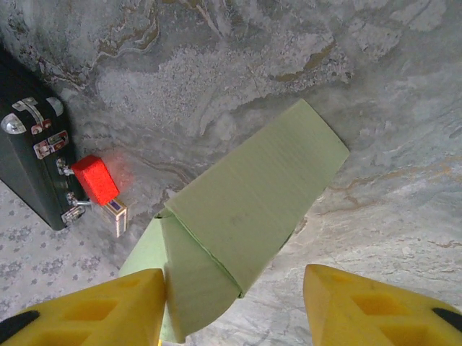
depth check: the red block located at [90, 171] vs the cardboard located at [217, 233], which is farther
Answer in a sentence. Of the red block located at [90, 171] and the cardboard located at [217, 233], the camera is farther from the red block.
real length of the red block located at [90, 171]? [inches] Answer in a sentence. Judging from the image, the red block located at [90, 171] is about 2.6 inches long.
the cardboard located at [217, 233], width
[inches] Answer in a sentence. A gripper closing on the cardboard located at [217, 233] needs an opening of about 1.6 inches.
Teleop here, how wide is the red block located at [90, 171] so I can set the jaws? [inches] Answer in a sentence. From the image, the width of the red block located at [90, 171] is estimated at 1.5 inches.
